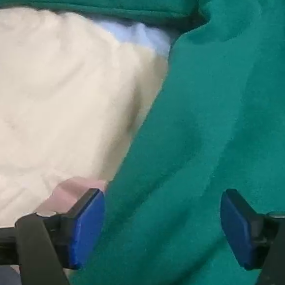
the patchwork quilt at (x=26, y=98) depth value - 10 inches
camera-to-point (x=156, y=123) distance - 9 inches
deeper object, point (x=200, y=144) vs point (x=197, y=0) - Point (x=197, y=0)
